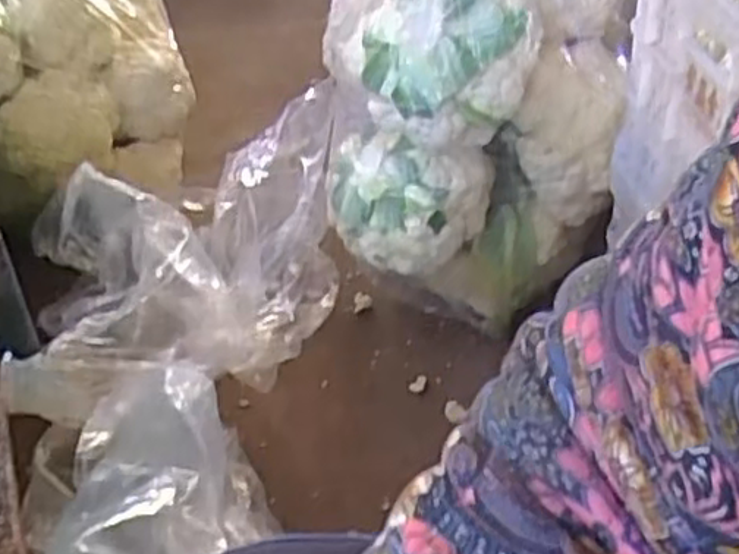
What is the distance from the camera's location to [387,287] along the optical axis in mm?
1232

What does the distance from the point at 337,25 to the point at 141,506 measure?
0.603 meters

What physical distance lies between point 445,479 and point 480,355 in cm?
80.9

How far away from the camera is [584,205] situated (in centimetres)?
105.2

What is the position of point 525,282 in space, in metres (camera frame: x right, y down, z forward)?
(0.183, 0.006, 1.097)

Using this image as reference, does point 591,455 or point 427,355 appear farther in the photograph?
point 427,355

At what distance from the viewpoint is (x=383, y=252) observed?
3.466ft

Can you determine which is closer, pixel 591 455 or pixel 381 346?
pixel 591 455

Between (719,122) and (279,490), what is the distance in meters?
0.568

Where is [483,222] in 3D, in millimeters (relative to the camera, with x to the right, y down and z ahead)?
(131, -63, 1077)

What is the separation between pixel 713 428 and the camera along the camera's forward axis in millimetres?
259

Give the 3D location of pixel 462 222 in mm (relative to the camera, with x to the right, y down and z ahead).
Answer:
(105, -61, 1051)

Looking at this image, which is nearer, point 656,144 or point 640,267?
point 640,267

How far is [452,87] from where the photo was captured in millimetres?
949

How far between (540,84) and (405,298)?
1.165ft

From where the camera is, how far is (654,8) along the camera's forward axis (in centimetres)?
85.3

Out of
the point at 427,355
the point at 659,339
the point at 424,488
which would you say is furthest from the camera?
the point at 427,355

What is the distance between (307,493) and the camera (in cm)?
100.1

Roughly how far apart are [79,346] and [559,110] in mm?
540

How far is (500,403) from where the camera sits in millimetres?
347

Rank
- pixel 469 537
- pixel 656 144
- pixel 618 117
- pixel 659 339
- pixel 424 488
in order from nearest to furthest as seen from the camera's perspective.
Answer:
pixel 659 339, pixel 469 537, pixel 424 488, pixel 656 144, pixel 618 117

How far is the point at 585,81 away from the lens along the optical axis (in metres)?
1.002

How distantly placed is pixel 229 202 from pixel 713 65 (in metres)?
0.561
